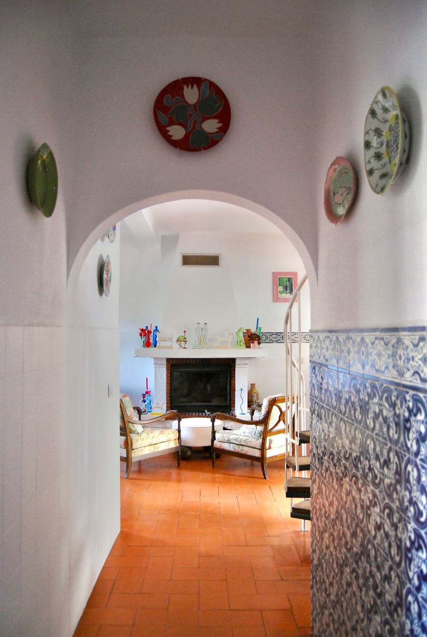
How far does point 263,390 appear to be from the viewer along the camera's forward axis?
7688 mm

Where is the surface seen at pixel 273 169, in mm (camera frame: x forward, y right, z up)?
(2457, 296, 734)

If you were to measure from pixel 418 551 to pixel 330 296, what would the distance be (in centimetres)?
116

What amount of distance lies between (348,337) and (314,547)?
1.13 m

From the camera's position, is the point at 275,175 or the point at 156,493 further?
the point at 156,493

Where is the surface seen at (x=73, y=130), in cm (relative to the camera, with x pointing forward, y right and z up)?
(244, -68, 92)

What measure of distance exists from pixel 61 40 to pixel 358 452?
2121 millimetres

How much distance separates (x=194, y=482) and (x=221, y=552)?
1643 mm

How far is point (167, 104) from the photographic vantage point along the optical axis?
2430 mm

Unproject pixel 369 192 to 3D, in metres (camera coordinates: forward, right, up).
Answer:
(1.64, 0.51, 0.41)

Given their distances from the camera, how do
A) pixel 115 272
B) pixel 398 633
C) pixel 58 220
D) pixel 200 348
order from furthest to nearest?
pixel 200 348
pixel 115 272
pixel 58 220
pixel 398 633

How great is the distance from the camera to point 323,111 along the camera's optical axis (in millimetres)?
2277

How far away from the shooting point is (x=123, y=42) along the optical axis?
247cm

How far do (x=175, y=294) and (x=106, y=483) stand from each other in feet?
14.4

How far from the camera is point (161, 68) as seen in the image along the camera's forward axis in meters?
2.47

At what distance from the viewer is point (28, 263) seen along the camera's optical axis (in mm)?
1890

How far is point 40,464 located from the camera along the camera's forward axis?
6.70 feet

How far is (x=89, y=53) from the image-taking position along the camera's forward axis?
2.47m

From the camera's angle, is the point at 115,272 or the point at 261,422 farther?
the point at 261,422

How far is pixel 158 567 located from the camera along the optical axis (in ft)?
10.4

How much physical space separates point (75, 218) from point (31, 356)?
830 millimetres

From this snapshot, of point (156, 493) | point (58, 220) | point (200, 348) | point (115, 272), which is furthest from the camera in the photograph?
point (200, 348)

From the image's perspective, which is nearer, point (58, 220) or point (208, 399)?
point (58, 220)
